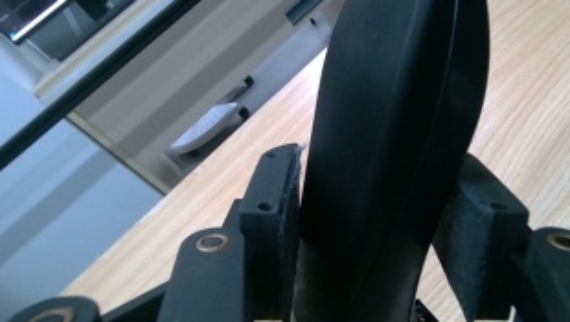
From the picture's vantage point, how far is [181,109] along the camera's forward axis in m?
1.55

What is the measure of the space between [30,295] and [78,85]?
2.721 ft

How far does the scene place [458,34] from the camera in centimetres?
6.9

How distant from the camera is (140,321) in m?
0.07

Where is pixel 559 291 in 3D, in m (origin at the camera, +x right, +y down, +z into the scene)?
(0.040, 0.019, 0.055)

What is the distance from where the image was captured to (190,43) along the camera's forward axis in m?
1.48

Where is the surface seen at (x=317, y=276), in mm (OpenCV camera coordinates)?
(7, 26, 89)

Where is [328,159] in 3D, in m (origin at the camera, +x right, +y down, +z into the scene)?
(0.010, 0.000, 0.088)

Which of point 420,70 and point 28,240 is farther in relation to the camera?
point 28,240

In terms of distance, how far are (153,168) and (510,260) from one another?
5.350 ft

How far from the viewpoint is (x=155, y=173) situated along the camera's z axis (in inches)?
62.87

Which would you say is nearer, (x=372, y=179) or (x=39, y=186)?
(x=372, y=179)

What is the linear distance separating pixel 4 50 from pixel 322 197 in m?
1.68

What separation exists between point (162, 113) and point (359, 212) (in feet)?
4.98

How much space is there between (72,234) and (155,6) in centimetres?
82.0

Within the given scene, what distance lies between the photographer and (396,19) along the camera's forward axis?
7.3cm

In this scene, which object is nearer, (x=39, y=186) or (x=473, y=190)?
(x=473, y=190)

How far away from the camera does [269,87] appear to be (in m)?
2.15

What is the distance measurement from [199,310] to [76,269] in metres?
1.64

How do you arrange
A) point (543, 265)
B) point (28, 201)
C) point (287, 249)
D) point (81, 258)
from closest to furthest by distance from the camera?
point (543, 265) → point (287, 249) → point (28, 201) → point (81, 258)

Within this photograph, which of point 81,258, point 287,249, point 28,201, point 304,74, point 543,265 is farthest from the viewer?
point 81,258

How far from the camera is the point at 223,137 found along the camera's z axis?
2078 millimetres

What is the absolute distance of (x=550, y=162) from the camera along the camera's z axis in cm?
25.5
